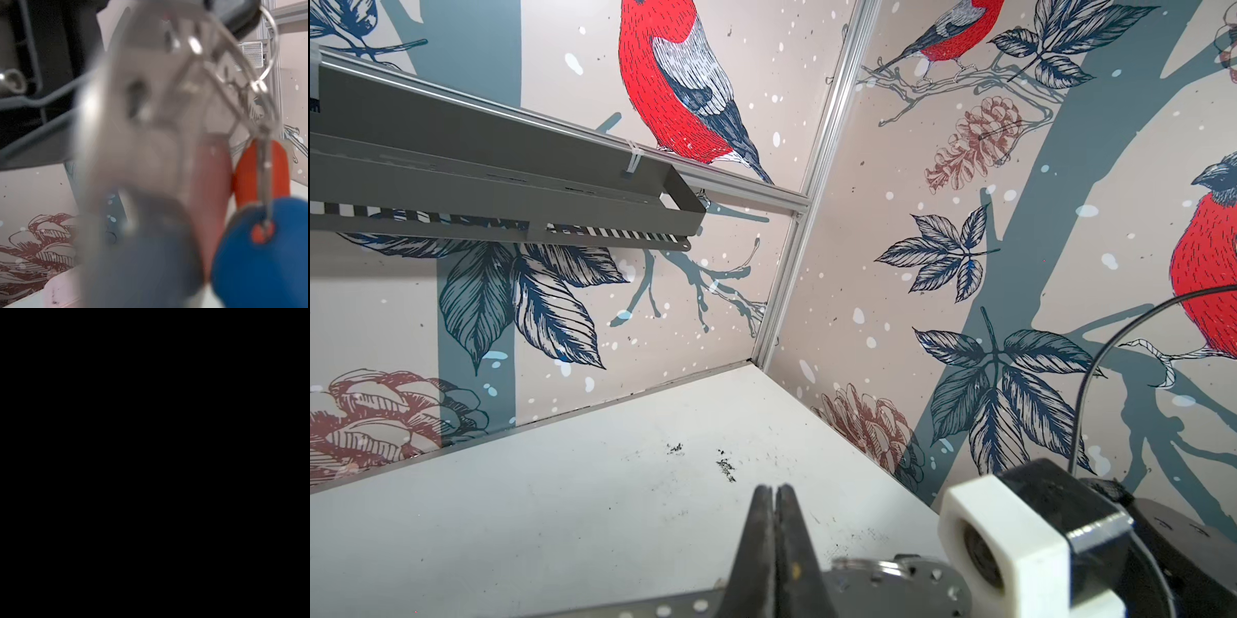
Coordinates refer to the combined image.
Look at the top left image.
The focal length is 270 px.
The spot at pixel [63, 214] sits 66.0 centimeters from the camera.
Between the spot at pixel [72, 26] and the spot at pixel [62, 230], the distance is 61.5 centimeters.
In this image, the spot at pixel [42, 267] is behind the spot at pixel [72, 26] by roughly 56.6 centimeters.
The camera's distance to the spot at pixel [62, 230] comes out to 66.5 centimeters.
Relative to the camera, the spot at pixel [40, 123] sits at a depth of 8.7 centimeters.
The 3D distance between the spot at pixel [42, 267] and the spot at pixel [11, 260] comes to 5.6 centimeters.
